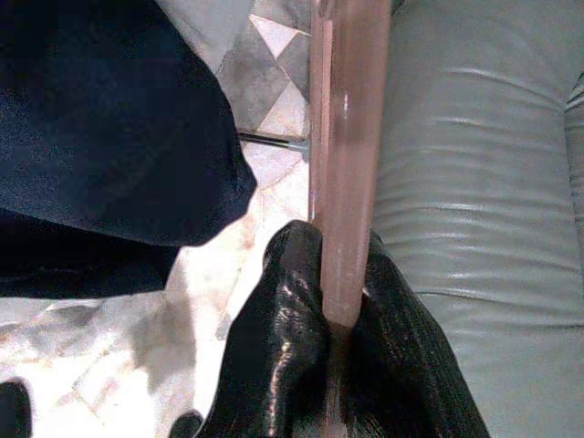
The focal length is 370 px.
Operator: Give the depth of point (489, 161) relative to the camera. Give it in millimeters. A rough figure will do. Answer in a sentence.
Robot: Looking through the camera, point (489, 161) is about 429 millimetres away.
Operator: camera to point (185, 376) longer than camera to point (505, 277)?
Robot: yes
Operator: How long would a straight line from point (505, 277) to point (337, 203) be in millimeters? A rough figure will do. Answer in a sentence.
Robot: The 3D distance between point (505, 277) and point (337, 203) comes to 420 millimetres.
Operator: Say the depth of point (324, 331). Give it in millimeters. A rough figure will do. Answer in a sentence.
Robot: From where the picture was taken, point (324, 331) is about 62 millimetres away.
Operator: What's the distance from my viewpoint to point (337, 203) in millimeters? A rough figure will do. Answer in a sentence.
Robot: Measured from the camera, point (337, 203) is 61 millimetres away.
Operator: Please compute the straight-line distance between point (489, 161) and point (257, 240). Give it in millimeters. A rough figure will do. Answer in a sentence.
Robot: In the real scene, point (489, 161) and point (257, 240) are separated by 475 millimetres, point to point.
